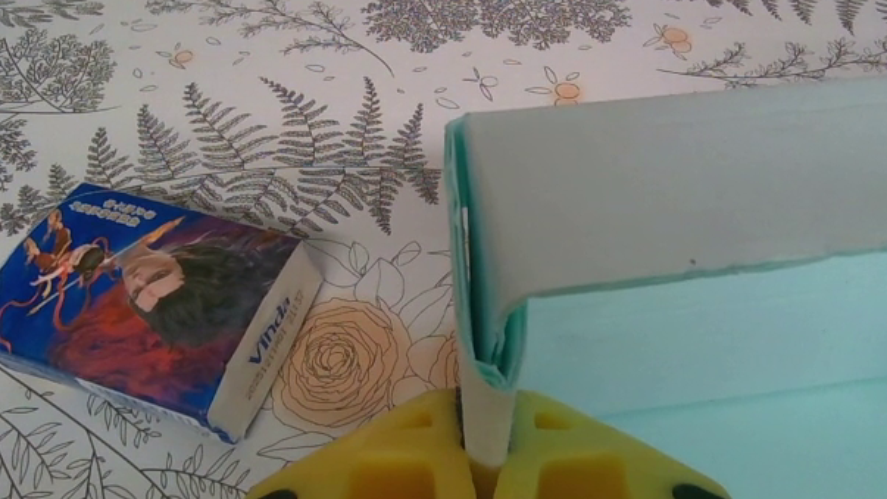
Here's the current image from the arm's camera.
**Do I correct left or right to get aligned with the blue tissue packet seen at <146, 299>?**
left

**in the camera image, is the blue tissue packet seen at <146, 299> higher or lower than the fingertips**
higher

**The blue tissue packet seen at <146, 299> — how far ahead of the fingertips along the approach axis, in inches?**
2.0 in

